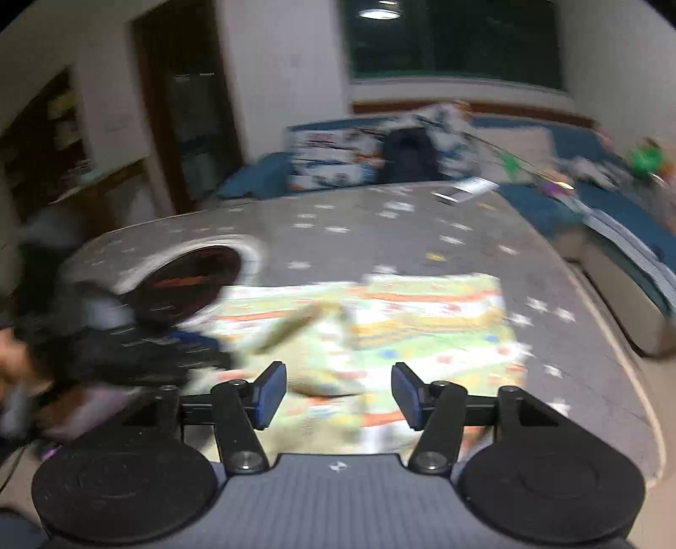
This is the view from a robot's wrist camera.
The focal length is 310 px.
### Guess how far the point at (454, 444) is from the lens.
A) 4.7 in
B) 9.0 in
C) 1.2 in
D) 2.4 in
D)

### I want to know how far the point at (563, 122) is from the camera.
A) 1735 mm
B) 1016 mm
A)

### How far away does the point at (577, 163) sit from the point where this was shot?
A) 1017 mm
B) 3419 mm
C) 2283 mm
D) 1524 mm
D)

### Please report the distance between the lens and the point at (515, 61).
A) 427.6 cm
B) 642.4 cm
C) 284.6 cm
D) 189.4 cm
D)

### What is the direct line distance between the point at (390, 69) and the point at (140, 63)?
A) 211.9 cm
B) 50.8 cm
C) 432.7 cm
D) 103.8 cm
A)

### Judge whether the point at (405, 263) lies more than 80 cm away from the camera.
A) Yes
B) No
B)

